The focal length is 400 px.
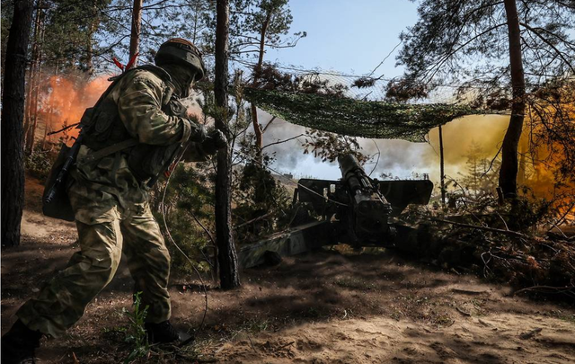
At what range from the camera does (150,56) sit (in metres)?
9.38

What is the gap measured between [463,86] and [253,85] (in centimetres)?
367

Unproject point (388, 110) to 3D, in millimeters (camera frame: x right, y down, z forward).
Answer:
(1521, -1082, 6094)

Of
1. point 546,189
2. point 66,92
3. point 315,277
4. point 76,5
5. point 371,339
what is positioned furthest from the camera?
point 66,92

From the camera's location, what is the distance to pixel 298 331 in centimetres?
359

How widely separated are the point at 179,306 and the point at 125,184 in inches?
69.5

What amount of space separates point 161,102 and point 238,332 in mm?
2032

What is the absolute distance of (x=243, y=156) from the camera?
4.71 metres

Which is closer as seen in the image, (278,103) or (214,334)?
(214,334)

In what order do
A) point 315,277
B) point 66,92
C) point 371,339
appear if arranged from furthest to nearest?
point 66,92
point 315,277
point 371,339

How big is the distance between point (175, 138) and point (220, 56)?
2.47m

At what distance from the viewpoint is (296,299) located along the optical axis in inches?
185

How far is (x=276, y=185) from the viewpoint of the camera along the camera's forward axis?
793cm

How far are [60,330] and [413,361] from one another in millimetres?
2421

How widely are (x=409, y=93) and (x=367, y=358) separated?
521 cm

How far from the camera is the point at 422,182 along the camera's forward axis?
796 cm

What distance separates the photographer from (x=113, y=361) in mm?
2852

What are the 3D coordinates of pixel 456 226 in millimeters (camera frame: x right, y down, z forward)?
(2740, 727, 6551)

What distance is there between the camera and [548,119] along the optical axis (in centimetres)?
655

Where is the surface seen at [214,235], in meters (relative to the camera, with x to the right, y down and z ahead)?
(-1.04, 0.77, 5.75)

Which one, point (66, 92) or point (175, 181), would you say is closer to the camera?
point (175, 181)

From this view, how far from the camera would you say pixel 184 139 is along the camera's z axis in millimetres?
2973
